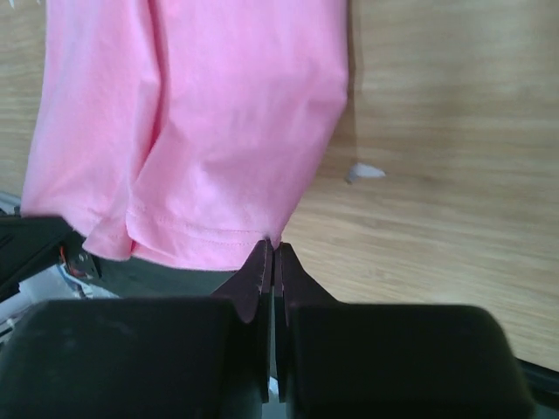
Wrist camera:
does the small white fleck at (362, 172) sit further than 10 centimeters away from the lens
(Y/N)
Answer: Y
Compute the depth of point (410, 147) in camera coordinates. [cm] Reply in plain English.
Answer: The distance between the lens and point (410, 147) is 16.0 centimeters.
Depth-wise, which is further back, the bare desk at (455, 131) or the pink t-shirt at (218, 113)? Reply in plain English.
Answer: In this photo, of the bare desk at (455, 131) and the pink t-shirt at (218, 113), the more distant one is the pink t-shirt.
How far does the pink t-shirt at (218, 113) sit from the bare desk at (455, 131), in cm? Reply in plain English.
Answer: The distance of the bare desk at (455, 131) from the pink t-shirt at (218, 113) is about 12.6 centimeters.
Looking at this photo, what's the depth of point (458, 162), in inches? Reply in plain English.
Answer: The camera is separated from point (458, 162) by 6.0 inches.
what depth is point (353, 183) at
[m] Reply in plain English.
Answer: From the viewpoint of this photo, point (353, 183) is 0.185 meters away.
